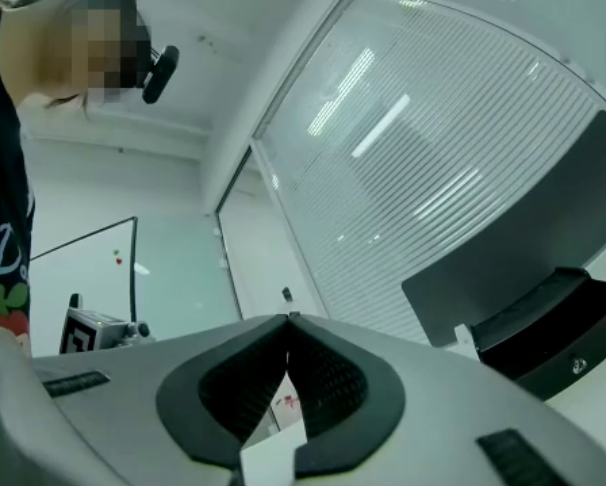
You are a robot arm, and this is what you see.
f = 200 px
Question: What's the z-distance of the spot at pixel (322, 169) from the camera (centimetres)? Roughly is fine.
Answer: About 91cm.

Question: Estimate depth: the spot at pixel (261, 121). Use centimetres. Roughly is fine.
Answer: About 128cm.

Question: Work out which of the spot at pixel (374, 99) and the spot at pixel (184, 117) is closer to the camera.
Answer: The spot at pixel (374, 99).

